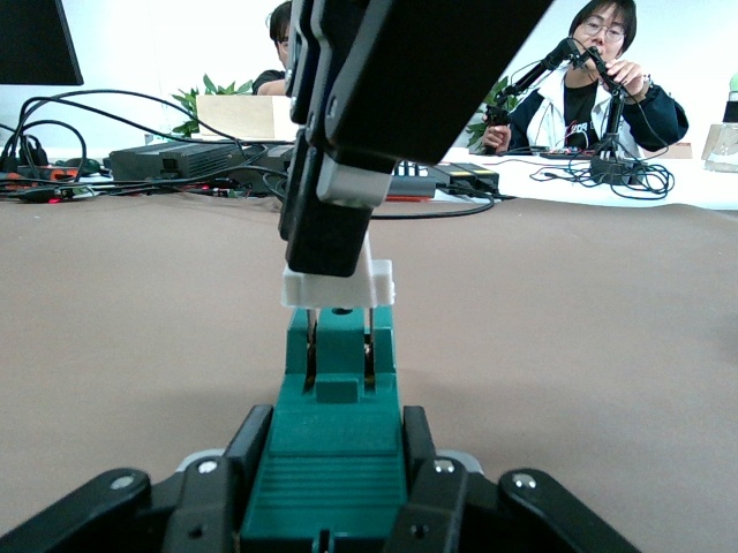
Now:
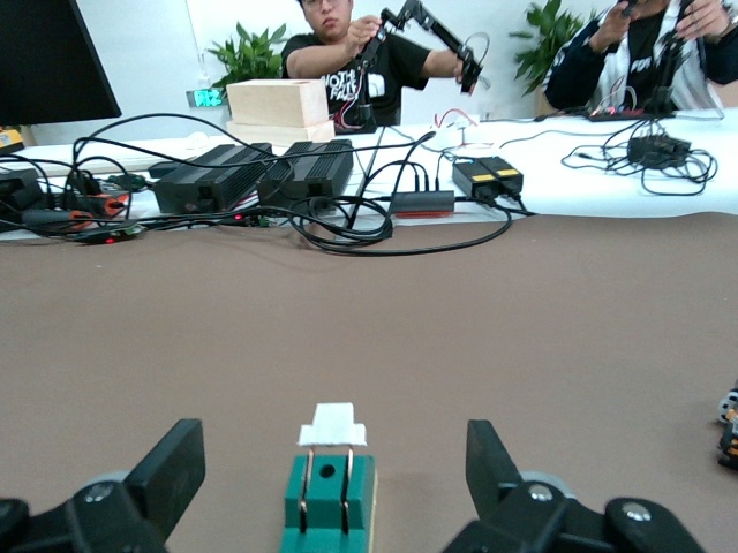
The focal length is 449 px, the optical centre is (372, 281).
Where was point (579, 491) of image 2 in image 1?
[632, 377]
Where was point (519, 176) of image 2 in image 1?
[495, 175]
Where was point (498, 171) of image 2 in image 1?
[474, 170]
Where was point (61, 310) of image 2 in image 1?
out of view
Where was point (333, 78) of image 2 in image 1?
hidden
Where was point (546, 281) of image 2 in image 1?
[540, 238]
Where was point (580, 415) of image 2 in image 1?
[610, 323]
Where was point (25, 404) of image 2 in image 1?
out of view
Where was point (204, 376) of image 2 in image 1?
[163, 292]
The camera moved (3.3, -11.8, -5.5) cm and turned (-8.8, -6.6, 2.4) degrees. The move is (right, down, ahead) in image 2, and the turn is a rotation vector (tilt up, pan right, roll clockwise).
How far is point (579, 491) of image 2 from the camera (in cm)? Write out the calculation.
Same point in image 1: (632, 377)
Lens distortion: small
Without the rotation = (632, 377) rotated by (8.8, 6.6, -2.4) degrees = (703, 299)
Disparity in y = 299 − 491 = -192 px
Pixels from centre = 299 − 281 = 18 px
Depth = (focal length × move down − pixels from centre × move ahead) / disparity = (449 × (-11.8) − 18 × (-5.5)) / (-192) = (-5298.2 − (-99)) / (-192) = -5199.2 / (-192) = 27.1 cm
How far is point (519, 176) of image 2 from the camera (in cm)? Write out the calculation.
Same point in image 1: (495, 175)
Lens distortion: small
Without the rotation = (495, 175) rotated by (8.8, 6.6, -2.4) degrees = (554, 86)
Disparity in y = 86 − 176 = -90 px
Pixels from centre = 86 − 281 = -195 px
Depth = (focal length × move down − pixels from centre × move ahead) / disparity = (449 × (-11.8) − (-195) × (-5.5)) / (-90) = (-5298.2 − 1072.5) / (-90) = -6370.7 / (-90) = 70.8 cm
